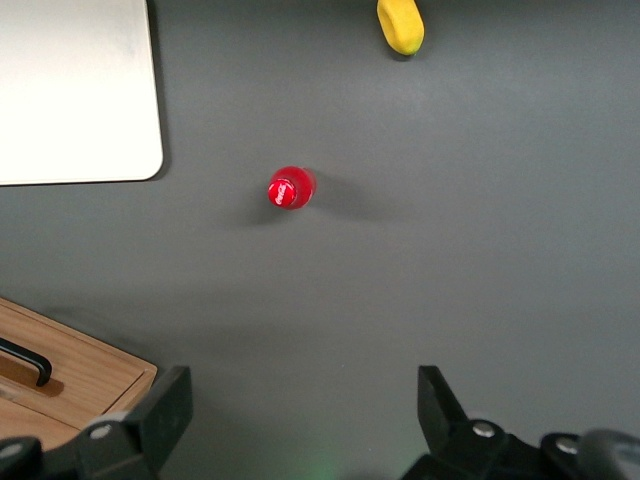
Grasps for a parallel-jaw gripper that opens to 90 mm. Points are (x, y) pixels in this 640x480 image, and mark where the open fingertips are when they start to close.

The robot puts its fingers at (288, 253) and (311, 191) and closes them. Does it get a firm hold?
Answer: No

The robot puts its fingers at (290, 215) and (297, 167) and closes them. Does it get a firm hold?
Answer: Yes

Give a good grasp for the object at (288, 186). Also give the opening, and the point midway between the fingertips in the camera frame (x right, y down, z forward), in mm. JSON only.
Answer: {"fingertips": [[278, 162], [303, 214]], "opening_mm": 67, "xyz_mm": [-39, -60, 449]}

